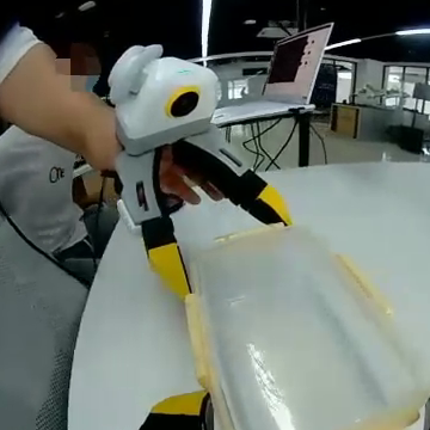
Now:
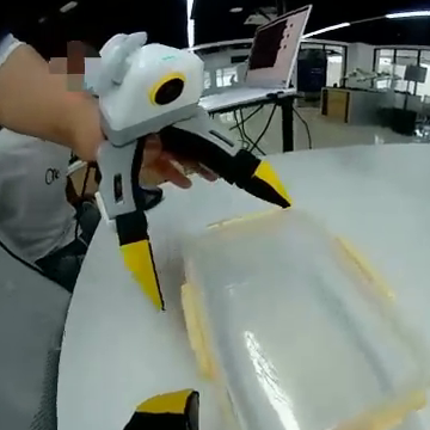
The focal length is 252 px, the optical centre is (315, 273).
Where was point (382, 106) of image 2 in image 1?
[391, 124]
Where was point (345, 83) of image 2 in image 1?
[355, 99]
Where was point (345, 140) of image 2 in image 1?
[353, 157]
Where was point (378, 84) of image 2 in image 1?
[386, 101]
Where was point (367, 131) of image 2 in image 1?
[375, 148]
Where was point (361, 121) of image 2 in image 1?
[370, 137]
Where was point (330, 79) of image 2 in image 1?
[339, 95]
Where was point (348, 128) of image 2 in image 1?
[357, 144]
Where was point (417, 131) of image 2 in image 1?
[424, 150]
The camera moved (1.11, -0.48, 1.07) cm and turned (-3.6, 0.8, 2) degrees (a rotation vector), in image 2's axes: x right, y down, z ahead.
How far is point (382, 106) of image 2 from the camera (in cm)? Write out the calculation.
Same point in image 1: (391, 124)
Lens distortion: too large to triangulate
Depth ≈ 390.9 cm
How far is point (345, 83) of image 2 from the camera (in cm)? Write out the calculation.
Same point in image 1: (355, 99)
Lens distortion: too large to triangulate
Depth ≈ 401.6 cm
